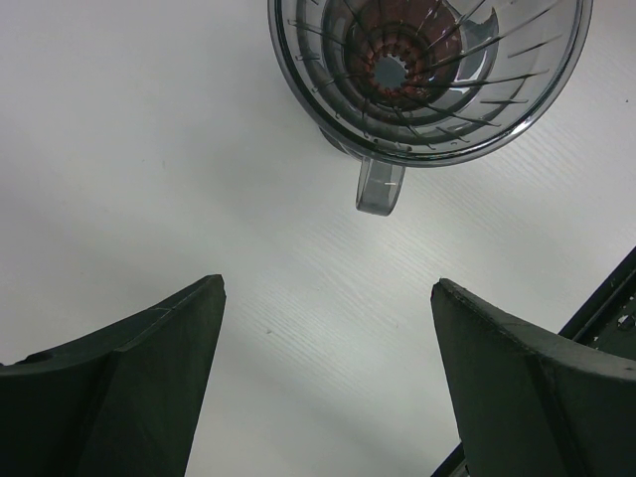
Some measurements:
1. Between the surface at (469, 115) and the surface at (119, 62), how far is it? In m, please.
The distance is about 0.306 m.
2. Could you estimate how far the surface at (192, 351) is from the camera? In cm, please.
Somewhere near 11.8 cm.
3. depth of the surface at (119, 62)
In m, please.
0.325 m or so.
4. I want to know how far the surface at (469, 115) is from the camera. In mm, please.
Depth: 149 mm.
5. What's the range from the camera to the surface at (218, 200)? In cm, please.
It's about 34.4 cm away.
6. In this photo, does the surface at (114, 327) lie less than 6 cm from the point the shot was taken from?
No.
